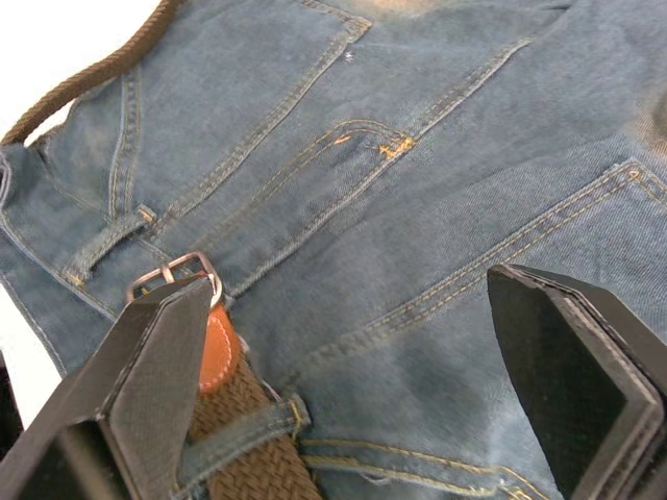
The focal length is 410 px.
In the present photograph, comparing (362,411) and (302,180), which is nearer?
(362,411)

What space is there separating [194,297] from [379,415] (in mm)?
88

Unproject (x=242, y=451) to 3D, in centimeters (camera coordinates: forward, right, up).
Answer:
(13.9, -3.1, -7.1)

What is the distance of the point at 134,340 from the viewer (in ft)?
0.222

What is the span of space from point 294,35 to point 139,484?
263mm

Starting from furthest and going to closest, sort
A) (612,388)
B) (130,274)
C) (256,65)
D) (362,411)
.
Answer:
(256,65)
(130,274)
(362,411)
(612,388)

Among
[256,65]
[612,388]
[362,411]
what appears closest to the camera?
[612,388]

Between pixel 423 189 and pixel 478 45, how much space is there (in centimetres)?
10.1

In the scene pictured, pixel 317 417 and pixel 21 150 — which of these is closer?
pixel 317 417

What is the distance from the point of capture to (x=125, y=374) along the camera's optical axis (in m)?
0.062

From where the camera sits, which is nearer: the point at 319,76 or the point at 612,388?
the point at 612,388

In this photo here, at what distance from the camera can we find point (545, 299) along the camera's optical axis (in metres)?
0.076

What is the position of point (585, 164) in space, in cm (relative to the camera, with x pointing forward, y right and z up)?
(17.4, 11.0, 3.5)

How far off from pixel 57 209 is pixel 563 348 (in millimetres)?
260

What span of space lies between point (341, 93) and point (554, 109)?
112 mm

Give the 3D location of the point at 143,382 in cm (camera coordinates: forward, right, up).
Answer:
(6.6, -3.1, -2.2)

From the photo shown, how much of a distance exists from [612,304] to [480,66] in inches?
7.31

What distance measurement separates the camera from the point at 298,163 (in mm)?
218

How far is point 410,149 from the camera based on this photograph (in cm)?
20.7

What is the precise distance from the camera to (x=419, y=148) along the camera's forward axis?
0.207 m

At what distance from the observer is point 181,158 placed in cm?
23.6

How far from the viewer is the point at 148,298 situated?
0.269ft

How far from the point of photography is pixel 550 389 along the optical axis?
0.075m
